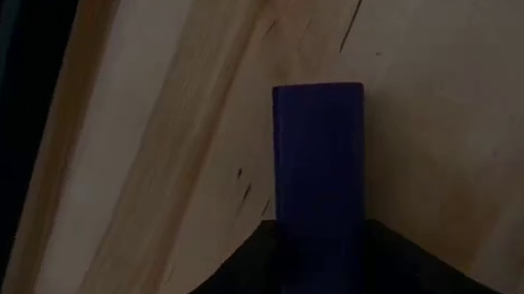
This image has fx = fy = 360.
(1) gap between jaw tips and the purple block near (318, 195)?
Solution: 2.4 centimetres
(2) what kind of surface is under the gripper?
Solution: light wooden surface, dimly lit
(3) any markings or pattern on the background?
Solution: Yes, it has diagonal grain bands and a few short dark streaks.
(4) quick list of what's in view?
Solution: dark purple block, wooden surface, dark gripper fingers
